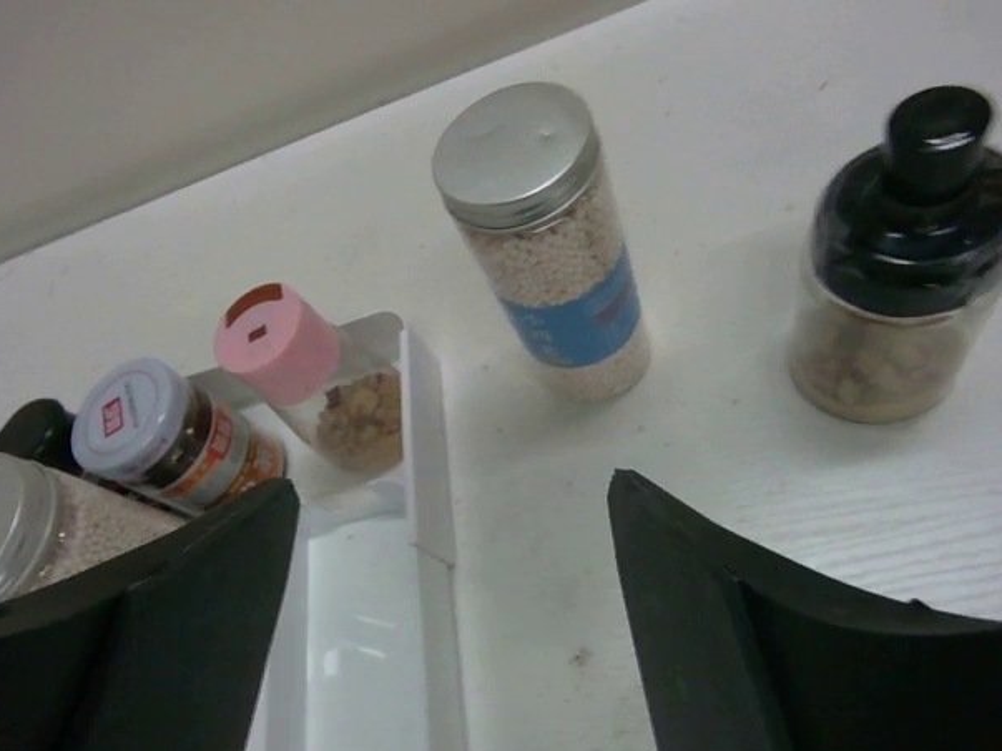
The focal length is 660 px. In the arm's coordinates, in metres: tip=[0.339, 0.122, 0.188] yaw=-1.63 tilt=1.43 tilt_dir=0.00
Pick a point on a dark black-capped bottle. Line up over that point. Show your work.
Dark black-capped bottle: at (899, 250)
Where the gripper would land: (612, 633)
Gap right in the image ~ 0.122 m
Gap up in the image ~ 0.080 m
Image right, in the arm's axes = (cos(yaw), sin(yaw)) = (cos(-1.63), sin(-1.63)) = (-0.059, -0.998)
Image up, in the arm's axes = (-sin(yaw), cos(yaw)) = (0.998, -0.059)
Move = gap right * image right + gap up * image up = 0.122 * (-0.059, -0.998) + 0.080 * (0.998, -0.059) = (0.073, -0.126) m
Target = tip + move = (0.339, 0.122) + (0.073, -0.126) = (0.412, -0.004) m
Distance to move = sqrt(0.073**2 + (-0.126)**2) = 0.146 m
Lined up to begin with (within 0.02 m)? 0.146 >= 0.02, so no
